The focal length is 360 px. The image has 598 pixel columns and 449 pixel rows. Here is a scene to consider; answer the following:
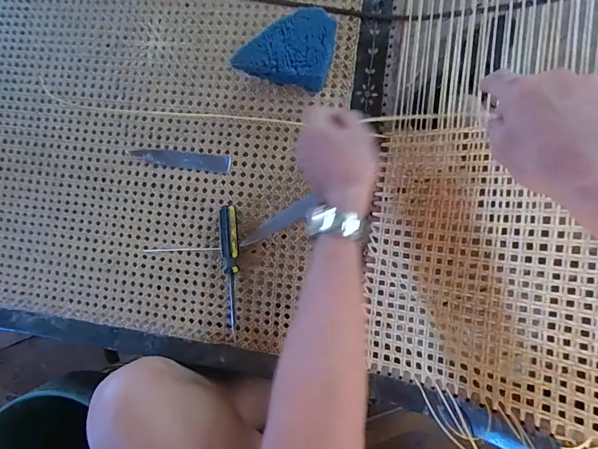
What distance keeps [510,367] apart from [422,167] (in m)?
0.23

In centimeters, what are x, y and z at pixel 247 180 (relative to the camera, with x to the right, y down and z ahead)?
(-6.9, -5.8, 47.3)

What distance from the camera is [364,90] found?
46.1 centimetres

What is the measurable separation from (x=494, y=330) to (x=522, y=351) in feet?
0.10

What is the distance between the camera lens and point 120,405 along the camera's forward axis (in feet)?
1.29

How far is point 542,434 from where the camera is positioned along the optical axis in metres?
0.34

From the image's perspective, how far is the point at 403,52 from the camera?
1.477ft

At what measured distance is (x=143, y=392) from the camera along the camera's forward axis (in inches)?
15.93

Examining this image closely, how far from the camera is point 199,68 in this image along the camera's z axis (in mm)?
489

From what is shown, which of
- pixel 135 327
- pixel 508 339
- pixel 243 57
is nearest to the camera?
pixel 508 339

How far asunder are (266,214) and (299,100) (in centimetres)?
15.5

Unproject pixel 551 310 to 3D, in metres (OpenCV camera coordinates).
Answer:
(0.239, 0.082, 0.339)

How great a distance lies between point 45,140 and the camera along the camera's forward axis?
512 mm

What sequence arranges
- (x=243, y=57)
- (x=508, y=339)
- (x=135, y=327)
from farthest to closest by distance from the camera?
(x=135, y=327), (x=243, y=57), (x=508, y=339)

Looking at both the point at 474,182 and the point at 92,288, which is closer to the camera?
the point at 474,182

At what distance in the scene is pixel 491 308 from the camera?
371 mm

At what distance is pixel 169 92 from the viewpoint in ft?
1.62

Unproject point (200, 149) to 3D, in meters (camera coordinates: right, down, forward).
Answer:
(-0.133, -0.101, 0.482)

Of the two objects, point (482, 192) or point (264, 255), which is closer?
point (482, 192)

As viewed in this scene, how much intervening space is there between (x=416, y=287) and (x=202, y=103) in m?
0.36

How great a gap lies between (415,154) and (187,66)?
32.8 centimetres

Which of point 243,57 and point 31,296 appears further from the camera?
point 31,296

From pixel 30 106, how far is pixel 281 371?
522 mm
